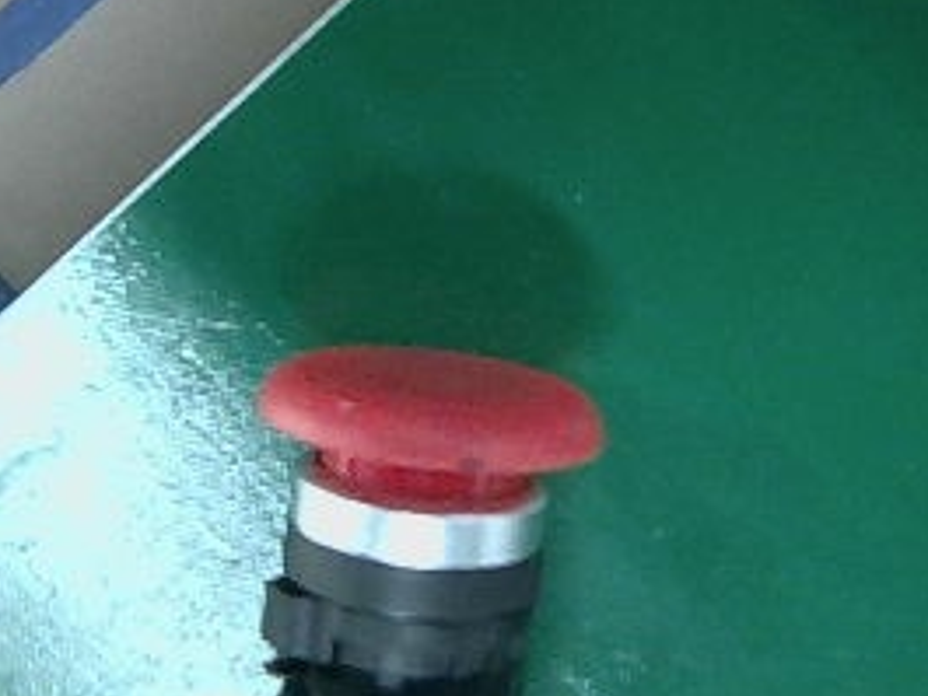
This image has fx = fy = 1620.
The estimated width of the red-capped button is 2 centimetres.
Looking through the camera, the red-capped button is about 18 centimetres away.
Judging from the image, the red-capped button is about 4 centimetres long.
